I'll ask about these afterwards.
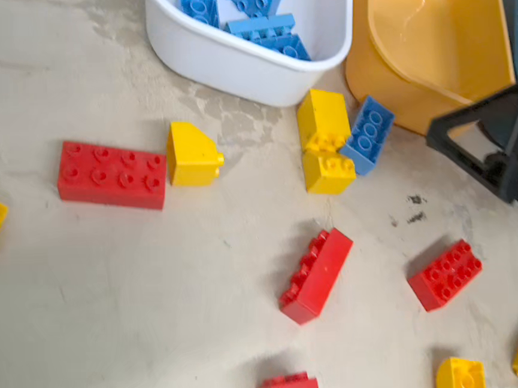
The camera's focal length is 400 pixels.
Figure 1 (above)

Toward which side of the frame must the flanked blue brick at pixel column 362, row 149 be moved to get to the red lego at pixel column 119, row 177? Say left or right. left
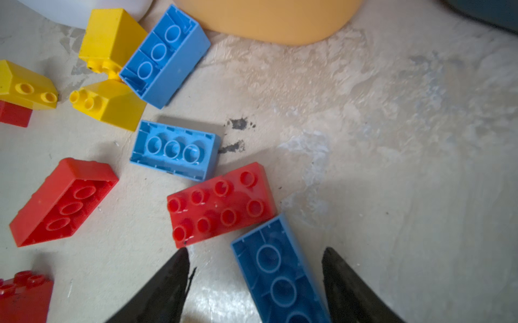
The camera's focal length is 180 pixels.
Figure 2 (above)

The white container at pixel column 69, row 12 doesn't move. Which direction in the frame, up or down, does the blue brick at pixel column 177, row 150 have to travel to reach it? up
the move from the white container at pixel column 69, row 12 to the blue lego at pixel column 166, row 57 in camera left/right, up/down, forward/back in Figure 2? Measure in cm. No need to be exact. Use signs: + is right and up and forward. (9, -4, -2)
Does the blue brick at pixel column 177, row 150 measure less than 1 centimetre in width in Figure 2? No
